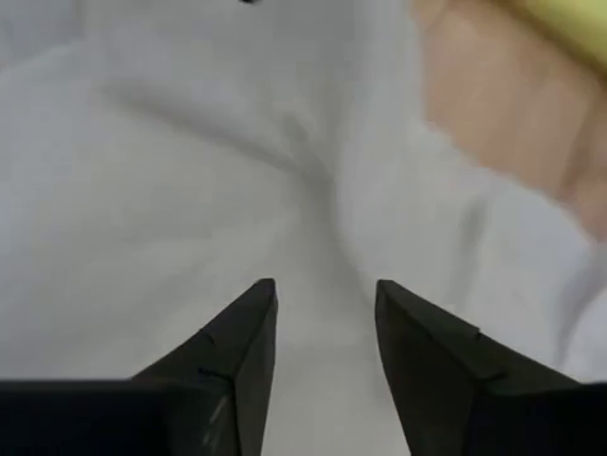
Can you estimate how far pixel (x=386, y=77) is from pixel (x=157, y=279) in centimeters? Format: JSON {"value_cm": 18.4}
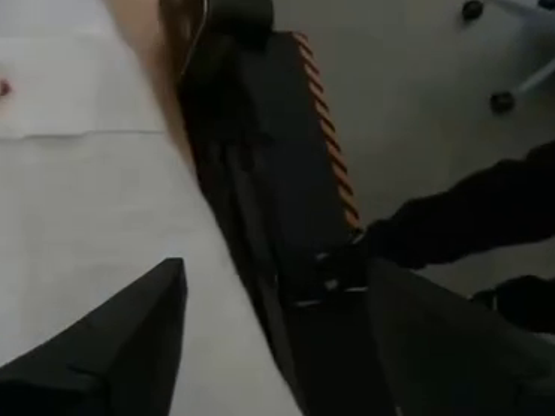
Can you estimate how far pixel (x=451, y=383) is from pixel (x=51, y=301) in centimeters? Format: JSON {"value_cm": 12.2}
